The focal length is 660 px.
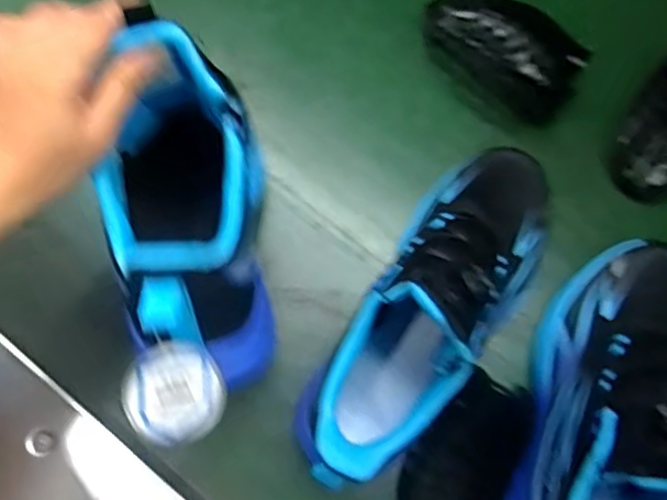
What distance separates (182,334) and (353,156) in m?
0.262

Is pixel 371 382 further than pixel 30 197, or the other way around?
pixel 371 382

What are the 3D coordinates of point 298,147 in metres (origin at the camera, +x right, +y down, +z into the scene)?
(-0.029, -0.085, 0.552)

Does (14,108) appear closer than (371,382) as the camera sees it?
Yes

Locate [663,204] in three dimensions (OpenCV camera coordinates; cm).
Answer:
(26.6, -3.6, 53.7)

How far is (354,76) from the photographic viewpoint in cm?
56.2

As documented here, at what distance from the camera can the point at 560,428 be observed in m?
0.424

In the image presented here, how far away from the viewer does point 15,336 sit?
48.1 centimetres

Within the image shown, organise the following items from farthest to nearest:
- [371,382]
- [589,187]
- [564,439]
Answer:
[589,187], [371,382], [564,439]

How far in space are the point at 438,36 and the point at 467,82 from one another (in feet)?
0.161

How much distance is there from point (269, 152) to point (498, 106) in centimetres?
19.4

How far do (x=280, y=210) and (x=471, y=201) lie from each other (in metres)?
0.149

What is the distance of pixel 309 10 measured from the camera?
0.582 metres

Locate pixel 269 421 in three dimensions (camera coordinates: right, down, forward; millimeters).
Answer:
(-46, 124, 479)

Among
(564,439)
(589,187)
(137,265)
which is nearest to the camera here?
(137,265)

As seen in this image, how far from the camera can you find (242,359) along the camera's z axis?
1.191 ft

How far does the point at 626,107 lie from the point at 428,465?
32.1 cm

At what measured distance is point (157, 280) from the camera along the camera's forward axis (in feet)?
0.982

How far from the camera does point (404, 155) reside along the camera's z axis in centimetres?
54.4

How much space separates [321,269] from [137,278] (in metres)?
0.222

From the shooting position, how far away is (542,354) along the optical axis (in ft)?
1.570

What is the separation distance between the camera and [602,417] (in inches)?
15.25
